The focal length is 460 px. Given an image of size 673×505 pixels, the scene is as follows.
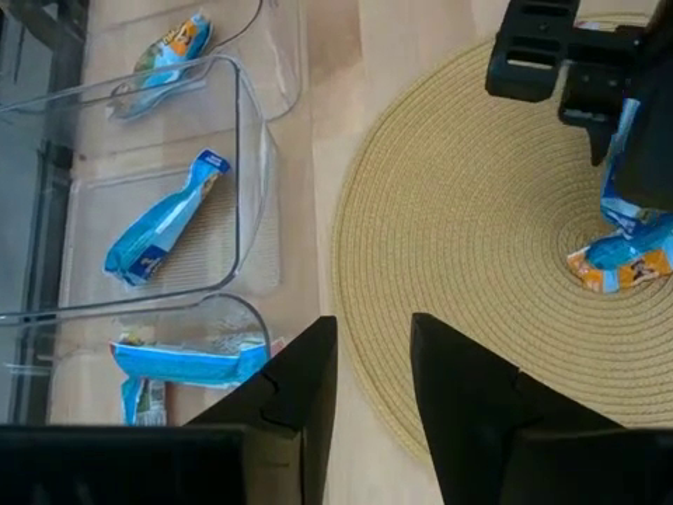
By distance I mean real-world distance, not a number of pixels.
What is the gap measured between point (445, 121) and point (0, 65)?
37.9 cm

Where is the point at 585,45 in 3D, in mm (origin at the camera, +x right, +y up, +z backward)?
(115, 96, -209)

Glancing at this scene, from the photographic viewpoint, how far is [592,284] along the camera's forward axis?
28.7cm

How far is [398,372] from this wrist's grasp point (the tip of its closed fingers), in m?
0.212

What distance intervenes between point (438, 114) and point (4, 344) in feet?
1.291

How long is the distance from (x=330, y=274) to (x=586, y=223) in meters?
0.181

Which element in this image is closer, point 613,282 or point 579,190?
point 613,282

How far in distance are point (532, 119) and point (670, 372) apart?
0.623ft

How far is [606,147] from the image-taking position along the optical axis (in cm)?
25.8

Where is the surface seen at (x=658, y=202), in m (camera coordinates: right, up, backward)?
(0.124, 0.019, -0.174)

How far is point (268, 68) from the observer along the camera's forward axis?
407 mm

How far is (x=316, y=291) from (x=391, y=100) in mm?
165

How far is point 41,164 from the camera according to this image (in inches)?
16.23

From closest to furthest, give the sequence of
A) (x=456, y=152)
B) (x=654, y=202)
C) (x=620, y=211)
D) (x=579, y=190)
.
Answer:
(x=654, y=202)
(x=620, y=211)
(x=579, y=190)
(x=456, y=152)

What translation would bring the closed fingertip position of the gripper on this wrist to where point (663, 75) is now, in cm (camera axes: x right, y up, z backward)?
(11.0, 8.5, -5.5)

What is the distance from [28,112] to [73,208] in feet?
0.300

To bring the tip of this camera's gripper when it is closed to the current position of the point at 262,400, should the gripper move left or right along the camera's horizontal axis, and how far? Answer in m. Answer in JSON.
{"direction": "left", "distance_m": 0.020}

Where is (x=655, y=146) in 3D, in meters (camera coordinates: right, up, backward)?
(0.119, 0.039, -0.168)

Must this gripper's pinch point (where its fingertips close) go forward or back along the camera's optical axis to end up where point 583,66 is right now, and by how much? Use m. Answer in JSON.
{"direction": "forward", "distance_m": 0.106}

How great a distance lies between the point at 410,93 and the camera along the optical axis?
1.195 feet

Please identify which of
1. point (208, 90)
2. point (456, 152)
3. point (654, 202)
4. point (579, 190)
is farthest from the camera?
point (208, 90)

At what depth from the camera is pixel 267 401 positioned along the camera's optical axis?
6.4 cm

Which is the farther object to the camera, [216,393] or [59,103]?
[59,103]

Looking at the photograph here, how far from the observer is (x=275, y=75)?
403 millimetres

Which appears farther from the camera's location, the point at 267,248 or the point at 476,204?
the point at 267,248

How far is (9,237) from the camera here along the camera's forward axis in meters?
0.379

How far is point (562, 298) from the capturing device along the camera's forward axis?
29.7cm
